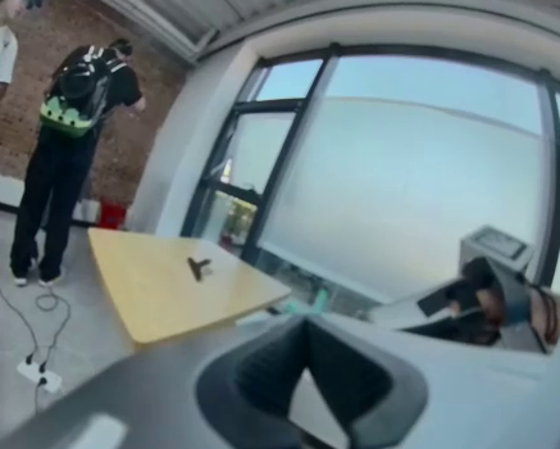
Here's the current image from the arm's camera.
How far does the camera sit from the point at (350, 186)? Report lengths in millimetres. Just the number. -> 1177
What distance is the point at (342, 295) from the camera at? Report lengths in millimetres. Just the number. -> 1124
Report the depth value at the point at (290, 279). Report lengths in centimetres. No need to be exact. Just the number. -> 139
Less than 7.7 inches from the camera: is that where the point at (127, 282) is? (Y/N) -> N
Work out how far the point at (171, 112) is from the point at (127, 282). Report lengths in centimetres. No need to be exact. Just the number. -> 278
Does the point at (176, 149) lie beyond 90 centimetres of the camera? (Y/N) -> Y
